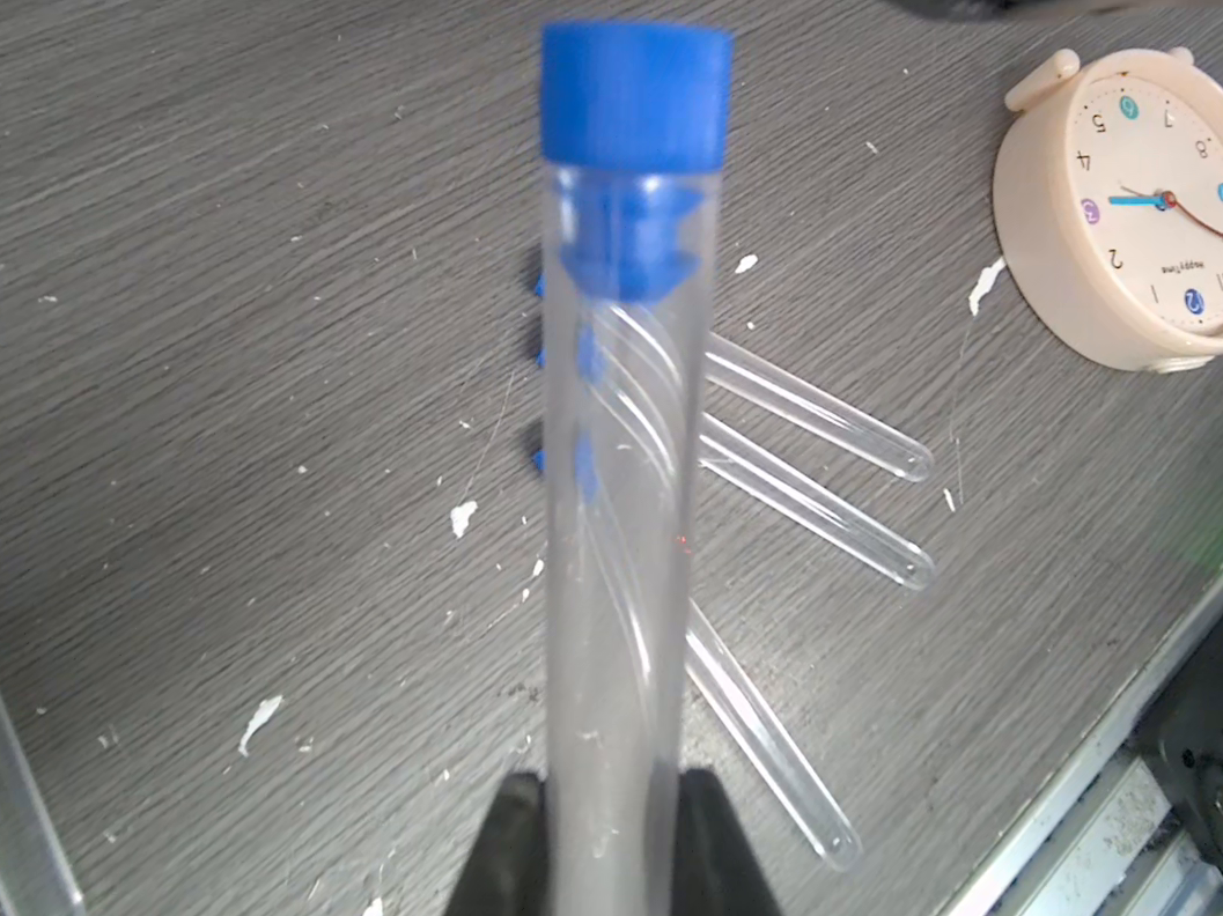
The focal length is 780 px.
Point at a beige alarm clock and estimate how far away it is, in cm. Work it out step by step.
Position in the image: (1142, 214)
Endpoints: (1142, 50), (1145, 371)
Apparent size = √((1145 - 1142)² + (371 - 50)²) = 321 px
Actual size ≈ 12.9 cm
Depth = focal length · actual size / apparent size = 780 · 12.9 / 321 = 31.3 cm
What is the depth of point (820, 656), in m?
0.265
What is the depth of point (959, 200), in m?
0.327
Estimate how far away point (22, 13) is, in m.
0.235
